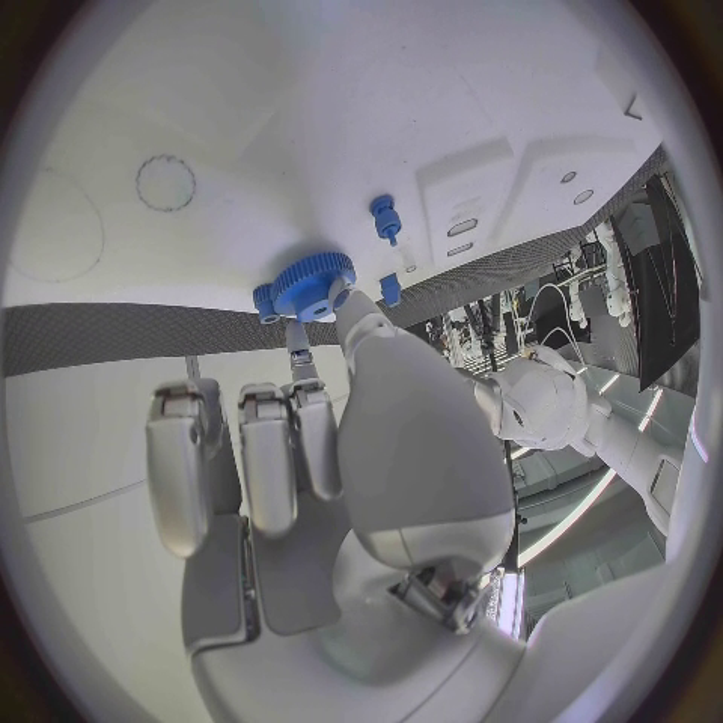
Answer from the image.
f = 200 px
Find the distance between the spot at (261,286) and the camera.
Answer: 5 in
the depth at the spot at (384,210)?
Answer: 4 in
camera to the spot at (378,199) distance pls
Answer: 4 in
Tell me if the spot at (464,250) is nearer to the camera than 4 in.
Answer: No
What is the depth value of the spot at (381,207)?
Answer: 4 in
